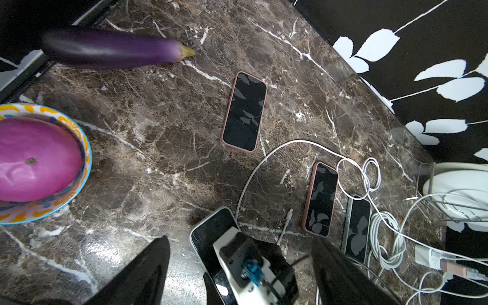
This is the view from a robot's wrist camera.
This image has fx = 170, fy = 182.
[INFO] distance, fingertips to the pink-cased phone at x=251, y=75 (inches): 13.6
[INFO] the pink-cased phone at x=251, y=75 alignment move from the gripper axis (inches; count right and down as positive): [1.1, -2.0]
